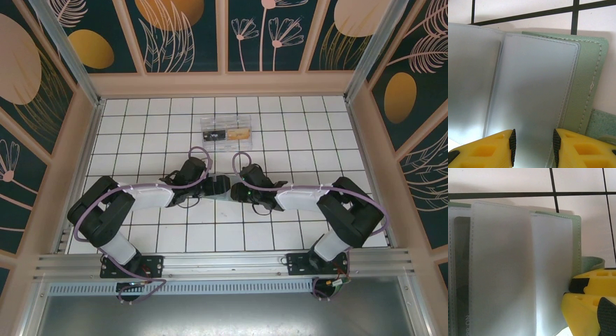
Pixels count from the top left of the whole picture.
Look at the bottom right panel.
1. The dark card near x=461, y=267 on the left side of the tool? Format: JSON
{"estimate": true}
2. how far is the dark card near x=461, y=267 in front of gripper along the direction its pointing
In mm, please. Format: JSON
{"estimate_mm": 15}
